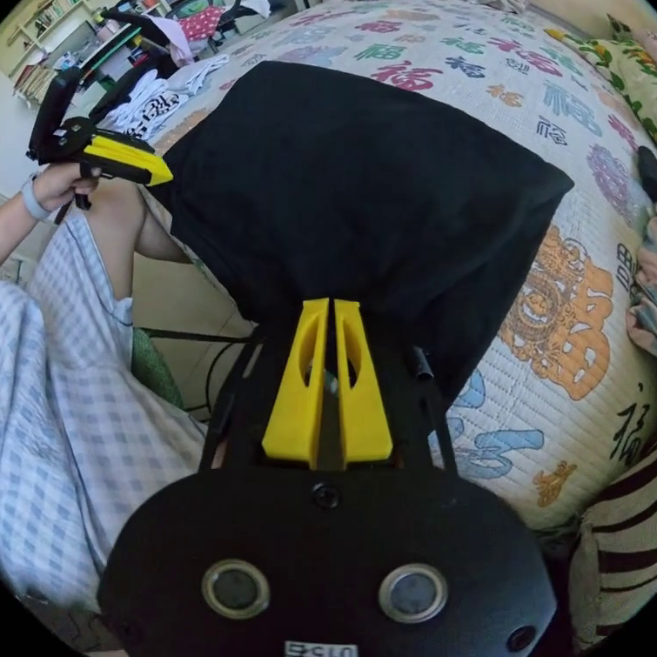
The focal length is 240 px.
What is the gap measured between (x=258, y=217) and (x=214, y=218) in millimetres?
75

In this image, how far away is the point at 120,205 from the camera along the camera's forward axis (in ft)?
1.055

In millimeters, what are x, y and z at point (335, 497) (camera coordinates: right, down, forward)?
(1, 38, 48)

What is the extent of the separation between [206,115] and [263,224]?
0.383m

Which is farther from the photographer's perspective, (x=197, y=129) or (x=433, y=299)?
(x=197, y=129)

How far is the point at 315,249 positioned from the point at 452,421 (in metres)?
0.217

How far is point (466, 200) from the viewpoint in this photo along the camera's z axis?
0.218m

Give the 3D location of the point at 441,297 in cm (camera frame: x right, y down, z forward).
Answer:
(10.4, -2.8, 21.0)

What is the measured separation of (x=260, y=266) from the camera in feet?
0.891

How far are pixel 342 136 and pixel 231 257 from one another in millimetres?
218

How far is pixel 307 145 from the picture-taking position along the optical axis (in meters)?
0.271

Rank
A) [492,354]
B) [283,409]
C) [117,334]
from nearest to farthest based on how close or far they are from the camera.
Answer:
[283,409]
[492,354]
[117,334]

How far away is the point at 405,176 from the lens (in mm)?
236

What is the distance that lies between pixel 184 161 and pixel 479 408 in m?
0.545

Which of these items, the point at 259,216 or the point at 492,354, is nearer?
the point at 492,354

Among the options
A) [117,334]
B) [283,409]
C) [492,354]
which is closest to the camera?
[283,409]

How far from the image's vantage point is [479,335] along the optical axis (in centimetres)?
19.3

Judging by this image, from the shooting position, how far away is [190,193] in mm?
309

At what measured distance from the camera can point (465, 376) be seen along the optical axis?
0.190 meters

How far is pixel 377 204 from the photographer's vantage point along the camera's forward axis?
0.777 feet

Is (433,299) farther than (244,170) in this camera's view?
No

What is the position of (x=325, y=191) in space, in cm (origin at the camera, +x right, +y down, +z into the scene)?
(-0.3, -15.6, 25.4)

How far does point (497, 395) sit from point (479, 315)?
76 millimetres
